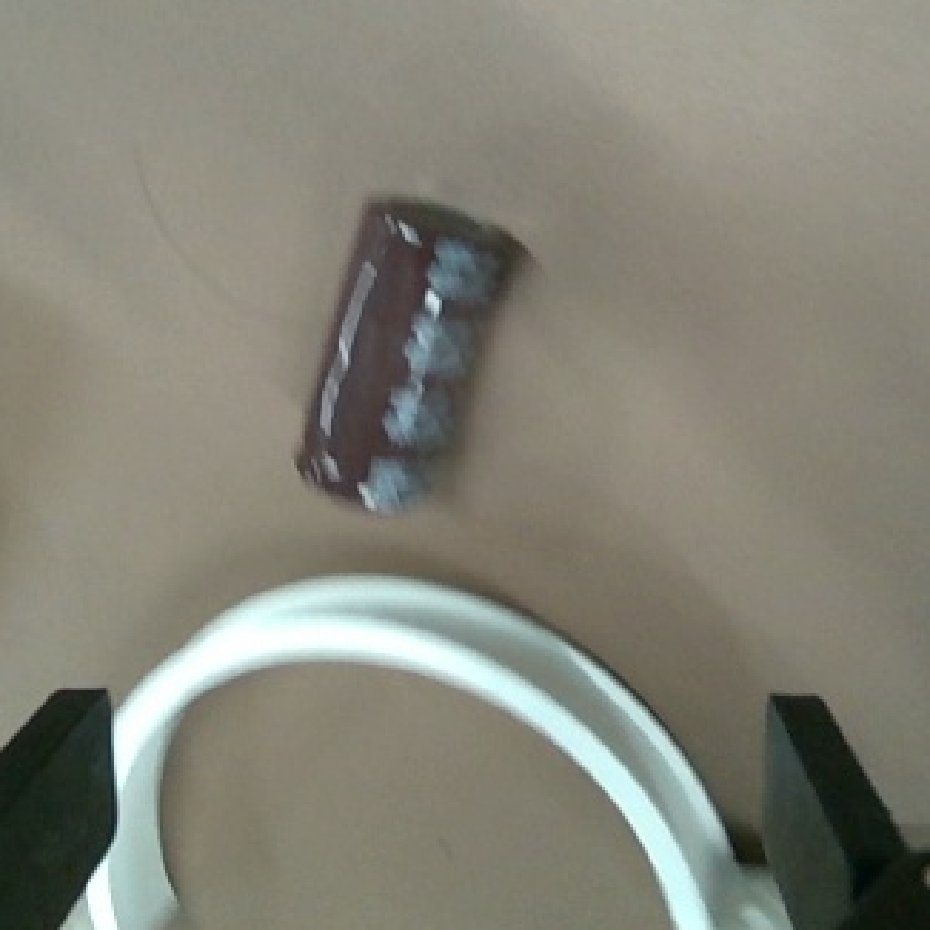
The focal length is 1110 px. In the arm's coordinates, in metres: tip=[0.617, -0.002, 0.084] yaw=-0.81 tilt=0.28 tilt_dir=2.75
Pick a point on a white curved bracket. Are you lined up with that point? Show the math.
White curved bracket: at (489, 651)
Going straight down, the gripper lands at: (563, 531)
Offset right in the picture: about -0.014 m
Offset up in the picture: about -0.023 m
Picture right, in the arm's axes = (cos(yaw), sin(yaw)) = (cos(-0.81), sin(-0.81)) = (0.689, -0.724)
Picture up, in the arm's axes = (-sin(yaw), cos(yaw)) = (0.724, 0.689)
Move = offset right * picture right + offset up * picture up = -0.014 * (0.689, -0.724) + (-0.023) * (0.724, 0.689) = (-0.026, -0.006) m
New position = tip + move = (0.617, -0.002) + (-0.026, -0.006) = (0.591, -0.008) m
Distance to move = sqrt((-0.026)^2 + (-0.006)^2) = 0.027 m
Lined up (within 0.02 m)? 0.027 >= 0.02, so no
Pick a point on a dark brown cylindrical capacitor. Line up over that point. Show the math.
Dark brown cylindrical capacitor: at (432, 266)
Going straight down, the gripper lands at: (563, 531)
Offset right in the picture: about -0.019 m
Offset up in the picture: about 0.065 m
Picture right, in the arm's axes = (cos(yaw), sin(yaw)) = (cos(-0.81), sin(-0.81)) = (0.689, -0.724)
Picture up, in the arm's axes = (-sin(yaw), cos(yaw)) = (0.724, 0.689)
Move = offset right * picture right + offset up * picture up = -0.019 * (0.689, -0.724) + 0.065 * (0.724, 0.689) = (0.034, 0.059) m
New position = tip + move = (0.617, -0.002) + (0.034, 0.059) = (0.651, 0.057) m
Distance to move = sqrt(0.034^2 + 0.059^2) = 0.068 m
Lined up before moving (within 0.02 m)? 0.068 >= 0.02, so no
